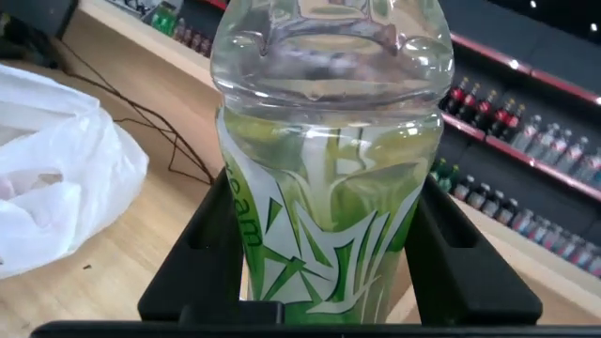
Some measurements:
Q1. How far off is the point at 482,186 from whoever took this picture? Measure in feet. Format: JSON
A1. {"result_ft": 5.4}

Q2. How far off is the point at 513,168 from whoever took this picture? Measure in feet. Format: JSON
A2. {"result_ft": 5.7}

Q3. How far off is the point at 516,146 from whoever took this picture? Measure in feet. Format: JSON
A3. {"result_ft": 5.6}

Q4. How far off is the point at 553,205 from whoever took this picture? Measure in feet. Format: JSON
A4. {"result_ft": 5.5}

